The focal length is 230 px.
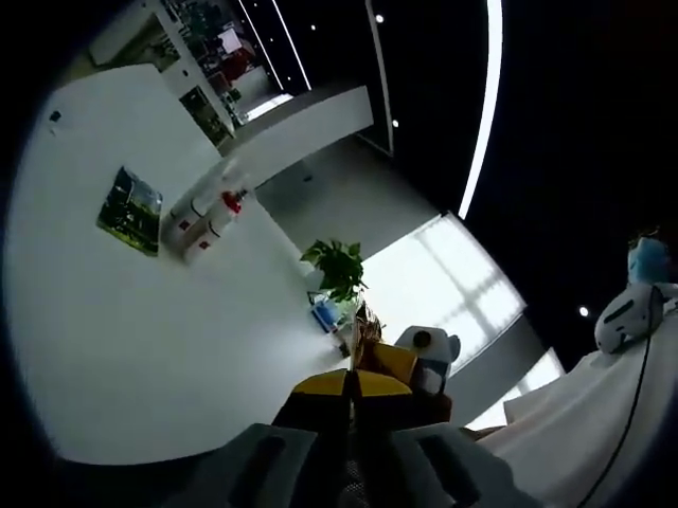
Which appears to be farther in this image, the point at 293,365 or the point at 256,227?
the point at 256,227

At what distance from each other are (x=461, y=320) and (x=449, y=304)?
0.234m

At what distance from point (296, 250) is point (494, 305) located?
2286 mm

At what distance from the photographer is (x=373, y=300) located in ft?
8.356

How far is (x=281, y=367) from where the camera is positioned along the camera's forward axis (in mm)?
410

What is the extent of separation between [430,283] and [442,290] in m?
0.165

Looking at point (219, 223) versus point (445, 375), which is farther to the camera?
point (219, 223)

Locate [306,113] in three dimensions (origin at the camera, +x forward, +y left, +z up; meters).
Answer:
(2.170, 0.502, 1.832)

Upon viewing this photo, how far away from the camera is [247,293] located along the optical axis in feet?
1.534

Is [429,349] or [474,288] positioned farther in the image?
[474,288]

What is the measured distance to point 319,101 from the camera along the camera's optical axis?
2.133m

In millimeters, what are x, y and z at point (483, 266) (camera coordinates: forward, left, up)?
(2441, -1677, 23)

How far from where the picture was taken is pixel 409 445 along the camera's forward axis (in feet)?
0.163

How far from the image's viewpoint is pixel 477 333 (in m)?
2.178

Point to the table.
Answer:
[128, 349]

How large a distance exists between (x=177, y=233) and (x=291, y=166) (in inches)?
141.64

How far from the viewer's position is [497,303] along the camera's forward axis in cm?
224.5

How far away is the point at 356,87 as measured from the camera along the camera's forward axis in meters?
2.143
